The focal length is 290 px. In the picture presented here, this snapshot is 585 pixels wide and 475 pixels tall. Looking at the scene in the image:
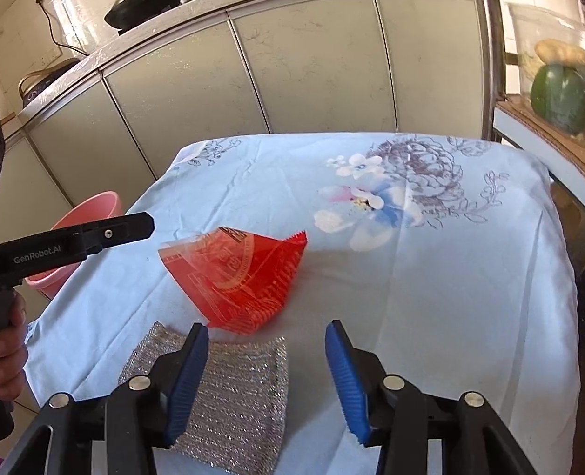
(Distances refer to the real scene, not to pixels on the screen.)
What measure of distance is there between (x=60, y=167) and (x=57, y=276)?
2.393 ft

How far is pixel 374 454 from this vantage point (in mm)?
116

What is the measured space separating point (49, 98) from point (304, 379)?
100.0 cm

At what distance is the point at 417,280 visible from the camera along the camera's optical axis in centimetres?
19.3

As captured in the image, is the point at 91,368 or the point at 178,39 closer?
the point at 91,368

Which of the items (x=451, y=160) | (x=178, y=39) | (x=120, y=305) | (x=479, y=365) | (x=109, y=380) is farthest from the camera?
(x=178, y=39)

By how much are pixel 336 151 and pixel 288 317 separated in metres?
0.221

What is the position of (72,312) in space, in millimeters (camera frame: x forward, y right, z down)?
(243, -246, 82)

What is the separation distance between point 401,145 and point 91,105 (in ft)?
2.787

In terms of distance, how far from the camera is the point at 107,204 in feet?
1.465

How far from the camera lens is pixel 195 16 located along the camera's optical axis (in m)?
0.541

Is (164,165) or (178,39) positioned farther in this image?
(164,165)

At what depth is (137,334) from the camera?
20.9cm

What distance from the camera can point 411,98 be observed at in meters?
0.765

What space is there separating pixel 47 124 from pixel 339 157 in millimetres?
944

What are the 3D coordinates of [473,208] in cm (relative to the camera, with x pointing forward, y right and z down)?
(22.8, 16.9, -2.9)

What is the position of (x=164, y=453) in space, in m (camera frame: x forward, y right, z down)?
(0.130, -0.078, 0.137)

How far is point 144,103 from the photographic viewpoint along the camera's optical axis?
0.681 metres

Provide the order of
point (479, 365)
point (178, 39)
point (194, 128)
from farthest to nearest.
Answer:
point (194, 128) → point (178, 39) → point (479, 365)

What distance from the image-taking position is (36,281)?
0.288 meters

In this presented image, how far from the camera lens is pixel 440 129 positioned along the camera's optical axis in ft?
2.752

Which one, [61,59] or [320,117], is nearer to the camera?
[320,117]

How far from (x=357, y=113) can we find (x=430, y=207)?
652mm
